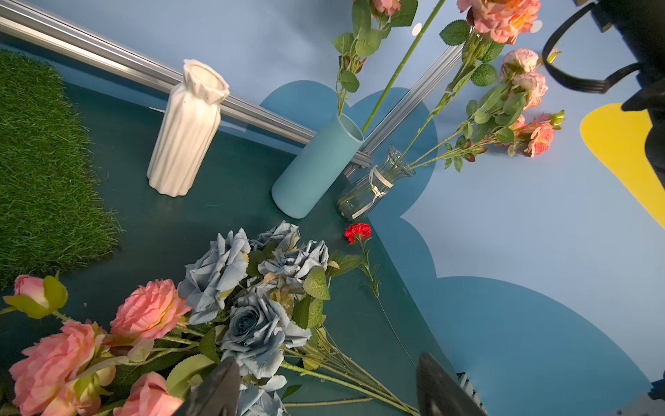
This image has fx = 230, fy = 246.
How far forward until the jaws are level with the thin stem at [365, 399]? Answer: 16.1 centimetres
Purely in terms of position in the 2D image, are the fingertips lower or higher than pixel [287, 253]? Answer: lower
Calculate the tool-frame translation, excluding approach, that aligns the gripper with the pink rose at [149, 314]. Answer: 16.1 centimetres left; 7.2 centimetres down
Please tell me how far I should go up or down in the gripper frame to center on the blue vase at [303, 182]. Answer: 4.9 centimetres down
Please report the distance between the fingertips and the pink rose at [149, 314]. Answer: 19.8 centimetres
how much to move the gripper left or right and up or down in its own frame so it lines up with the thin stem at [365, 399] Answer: 6.3 centimetres right; 32.9 centimetres down
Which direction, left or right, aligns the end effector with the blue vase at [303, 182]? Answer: left
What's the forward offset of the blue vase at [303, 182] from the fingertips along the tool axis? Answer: 37.6 centimetres
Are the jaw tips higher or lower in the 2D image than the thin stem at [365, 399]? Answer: higher
